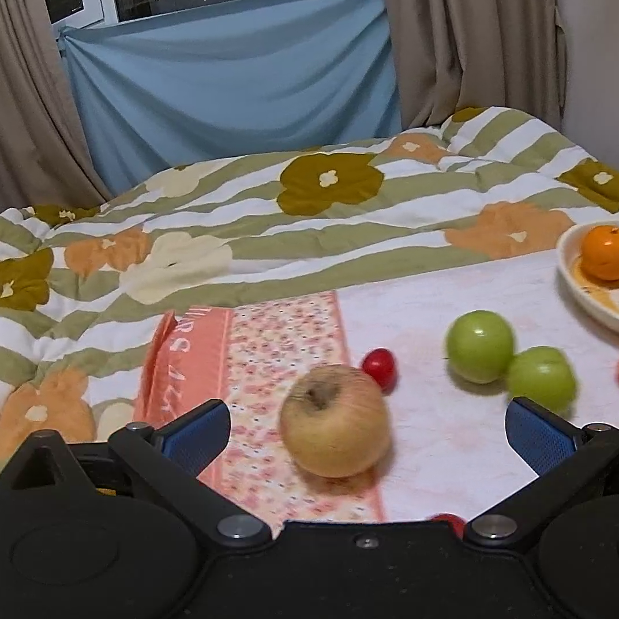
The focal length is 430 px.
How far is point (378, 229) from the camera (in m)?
0.872
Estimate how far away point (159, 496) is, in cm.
6.8
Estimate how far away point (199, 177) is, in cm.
115.1
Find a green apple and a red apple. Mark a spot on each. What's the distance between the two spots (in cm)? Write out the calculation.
Green apple: pixel (481, 340), depth ≈ 30.5 cm
Red apple: pixel (379, 363), depth ≈ 32.4 cm
Offset in the image plane ≈ 7.6 cm
Depth offset = 32.4 - 30.5 = 1.9 cm
Total distance = sqrt(offset in the image plane^2 + depth offset^2) = sqrt(7.6^2 + 1.9^2) = 7.8 cm
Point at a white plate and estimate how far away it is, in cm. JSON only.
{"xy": [568, 246], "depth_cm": 41.4}
